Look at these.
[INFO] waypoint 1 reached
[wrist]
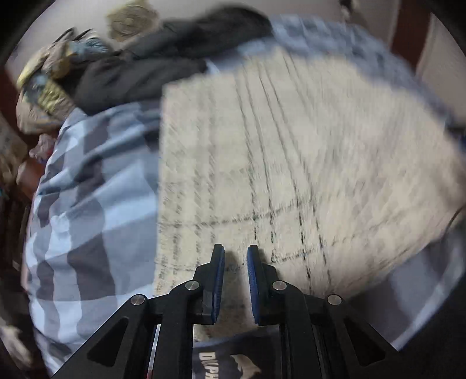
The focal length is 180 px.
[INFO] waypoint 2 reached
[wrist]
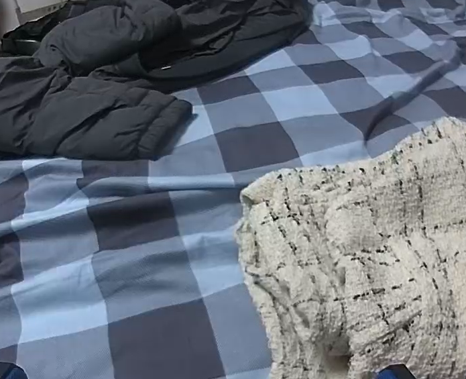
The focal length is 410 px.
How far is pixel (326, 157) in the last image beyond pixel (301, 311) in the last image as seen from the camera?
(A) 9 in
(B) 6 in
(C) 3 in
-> A
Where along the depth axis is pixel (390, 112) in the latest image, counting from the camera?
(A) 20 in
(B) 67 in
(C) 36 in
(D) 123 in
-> A
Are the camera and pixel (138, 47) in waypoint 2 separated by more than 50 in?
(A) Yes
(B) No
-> B
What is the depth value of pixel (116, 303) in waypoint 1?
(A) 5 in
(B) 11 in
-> A
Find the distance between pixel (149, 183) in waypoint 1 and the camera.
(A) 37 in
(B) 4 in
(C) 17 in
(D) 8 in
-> D
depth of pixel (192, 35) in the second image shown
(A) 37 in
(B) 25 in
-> B
